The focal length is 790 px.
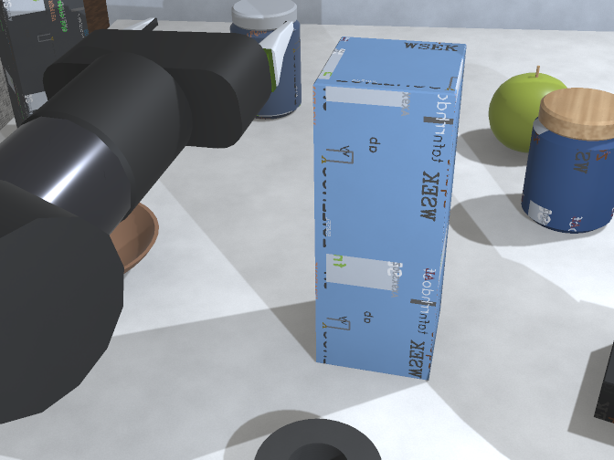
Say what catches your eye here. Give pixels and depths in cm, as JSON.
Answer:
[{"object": "box", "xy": [384, 200], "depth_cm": 41.8}, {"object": "jar", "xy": [576, 159], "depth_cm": 57.2}]

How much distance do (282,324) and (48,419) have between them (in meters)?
0.159

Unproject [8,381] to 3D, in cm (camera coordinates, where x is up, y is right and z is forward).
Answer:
(-5.2, -10.1, 26.5)

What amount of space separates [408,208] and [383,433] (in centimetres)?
12.9

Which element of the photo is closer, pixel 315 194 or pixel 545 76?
pixel 315 194

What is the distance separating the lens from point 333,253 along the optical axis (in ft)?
1.460

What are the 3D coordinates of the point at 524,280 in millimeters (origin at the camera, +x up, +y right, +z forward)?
(-36, 153, 563)

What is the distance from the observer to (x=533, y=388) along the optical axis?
47.4cm

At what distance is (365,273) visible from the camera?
0.447 m

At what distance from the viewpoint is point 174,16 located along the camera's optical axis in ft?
3.455

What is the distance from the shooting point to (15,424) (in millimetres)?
454

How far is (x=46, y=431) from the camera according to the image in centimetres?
44.9

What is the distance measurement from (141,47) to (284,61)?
37.9 centimetres

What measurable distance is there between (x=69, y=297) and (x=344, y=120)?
17.9cm

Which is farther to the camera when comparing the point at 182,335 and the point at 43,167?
the point at 182,335

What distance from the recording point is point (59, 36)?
2.111 ft

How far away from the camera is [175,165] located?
714 millimetres
